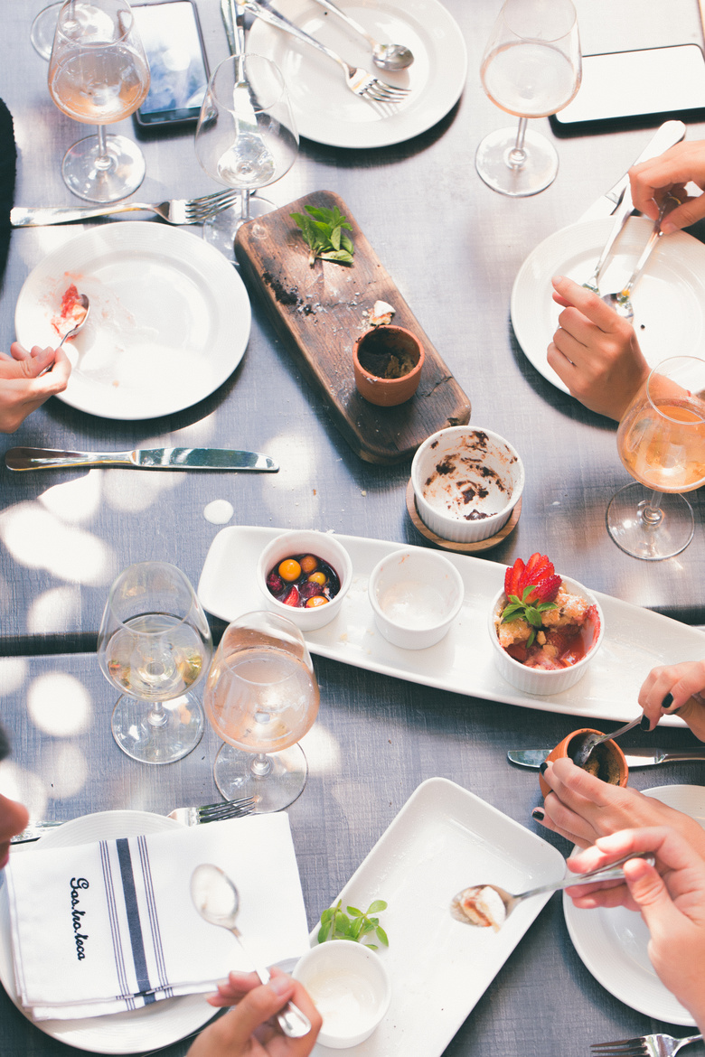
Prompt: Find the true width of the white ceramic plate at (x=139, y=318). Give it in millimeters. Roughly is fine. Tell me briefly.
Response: About 206 mm.

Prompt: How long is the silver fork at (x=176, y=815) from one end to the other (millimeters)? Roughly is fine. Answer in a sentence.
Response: My estimate is 181 mm.

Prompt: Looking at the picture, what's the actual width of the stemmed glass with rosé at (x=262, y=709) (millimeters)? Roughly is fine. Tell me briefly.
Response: Around 81 mm, I'd say.

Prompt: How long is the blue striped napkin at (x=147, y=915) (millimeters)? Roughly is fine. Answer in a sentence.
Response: I make the blue striped napkin at (x=147, y=915) about 206 mm.

